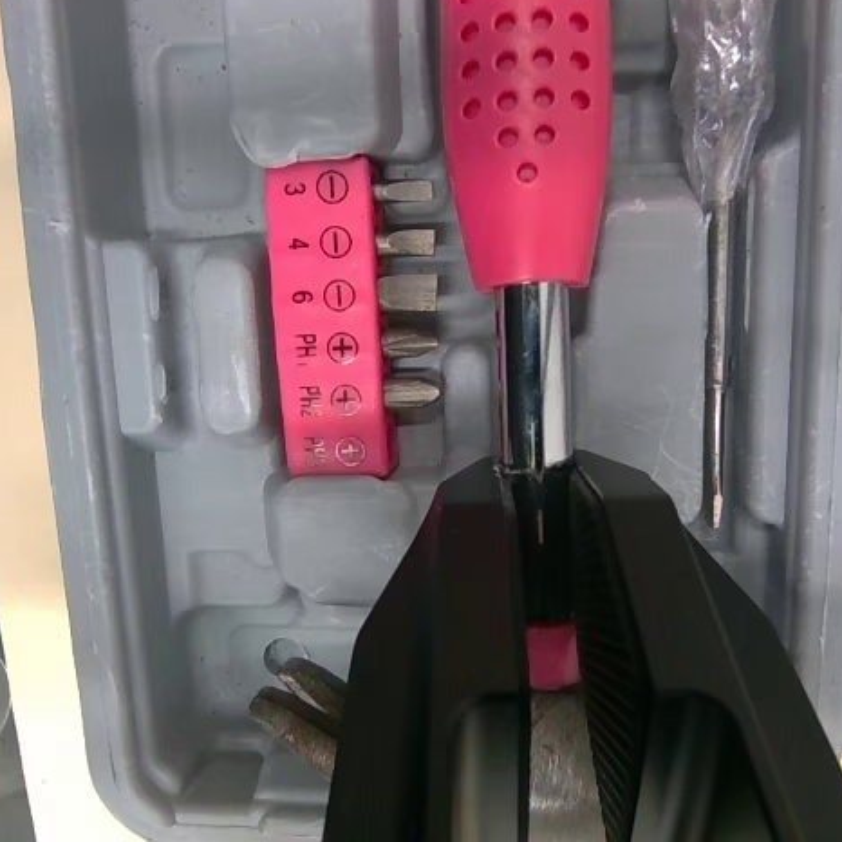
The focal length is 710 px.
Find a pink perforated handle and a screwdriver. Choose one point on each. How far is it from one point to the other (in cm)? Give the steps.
Pink perforated handle: pixel (526, 74), depth ≈ 8.8 cm
Screwdriver: pixel (720, 11), depth ≈ 9.6 cm
Offset in the image plane ≈ 3.0 cm
Depth offset = 9.6 − 8.8 = 0.8 cm
Straight-line distance = √(offset in the image plane² + depth offset²) = √(3.0² + 0.8²) = 3.1 cm
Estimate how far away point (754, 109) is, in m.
0.098
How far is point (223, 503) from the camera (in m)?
0.118
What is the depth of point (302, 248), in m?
0.106
